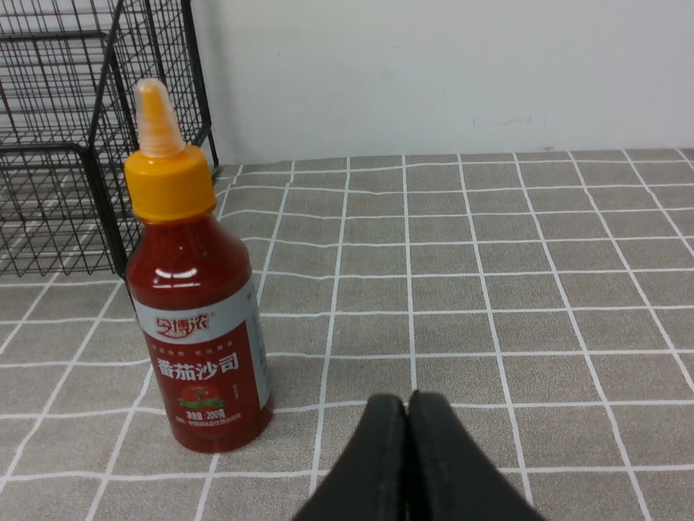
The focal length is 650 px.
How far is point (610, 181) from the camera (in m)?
0.55
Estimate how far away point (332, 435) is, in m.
0.33
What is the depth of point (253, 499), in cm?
30.3
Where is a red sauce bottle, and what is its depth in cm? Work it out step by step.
Position in the image: (189, 272)
Edge pixels: (127, 282), (245, 248)
Size in pixels = √((245 − 127)² + (282 − 248)²) = 123 px
True size ≈ 5.1 cm
Distance from the camera = focal length × true size / size in pixels = 650 × 5.1 / 123 = 27.0 cm
